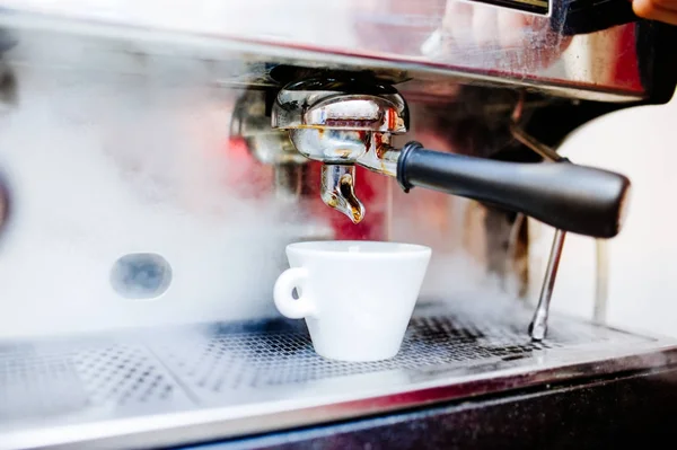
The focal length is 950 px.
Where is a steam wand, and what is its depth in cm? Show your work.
Position in the image: (557, 239)
Opposite edges: (521, 97), (544, 336)
Size in pixels = √((544 - 521)² + (336 - 97)²) = 240 px
True size ≈ 13.9 cm
Depth = focal length · true size / size in pixels = 950 · 13.9 / 240 = 55.0 cm
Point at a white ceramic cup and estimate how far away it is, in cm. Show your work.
Position in the image: (353, 294)
Opposite edges: (274, 296), (418, 294)
Size in pixels = √((418 - 274)² + (296 - 294)²) = 144 px
True size ≈ 7.0 cm
Depth = focal length · true size / size in pixels = 950 · 7.0 / 144 = 46.2 cm
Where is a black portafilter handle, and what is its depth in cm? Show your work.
Position in the image: (524, 187)
Opposite edges: (397, 162), (623, 208)
Size in pixels = √((623 - 397)² + (208 - 162)²) = 231 px
True size ≈ 9.6 cm
Depth = focal length · true size / size in pixels = 950 · 9.6 / 231 = 39.5 cm
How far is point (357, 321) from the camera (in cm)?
46.5
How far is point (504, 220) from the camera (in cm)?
64.6
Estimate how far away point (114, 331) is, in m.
0.51
